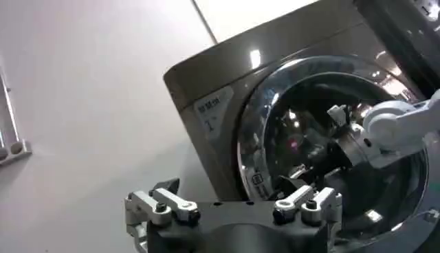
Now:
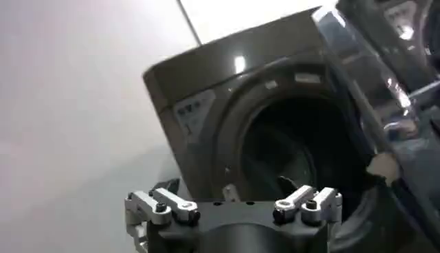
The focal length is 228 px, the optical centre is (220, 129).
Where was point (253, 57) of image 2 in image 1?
[268, 52]
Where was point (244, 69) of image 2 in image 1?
[260, 64]
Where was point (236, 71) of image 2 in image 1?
[252, 66]
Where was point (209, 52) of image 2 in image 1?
[224, 50]
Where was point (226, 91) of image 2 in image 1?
[243, 87]
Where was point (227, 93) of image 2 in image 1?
[244, 89]
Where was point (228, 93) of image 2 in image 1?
[245, 89]
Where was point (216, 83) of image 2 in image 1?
[234, 79]
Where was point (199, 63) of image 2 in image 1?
[215, 61]
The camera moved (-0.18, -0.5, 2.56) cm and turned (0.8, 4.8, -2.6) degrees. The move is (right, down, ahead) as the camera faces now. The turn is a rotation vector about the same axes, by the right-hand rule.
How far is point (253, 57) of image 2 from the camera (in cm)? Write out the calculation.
In image 1: (268, 52)
Lens distortion: small
Corrected for the turn = (268, 52) rotated by (-0.8, -4.8, 2.6) degrees = (251, 58)
Shift in x = 251 - 253 = -2 px, too small to triangulate
Estimated depth: about 68.4 cm
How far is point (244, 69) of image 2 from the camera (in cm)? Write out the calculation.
In image 1: (260, 64)
Lens distortion: small
Corrected for the turn = (260, 64) rotated by (-0.8, -4.8, 2.6) degrees = (243, 70)
Shift in x = 243 - 244 = -1 px, too small to triangulate
Estimated depth: about 66.8 cm
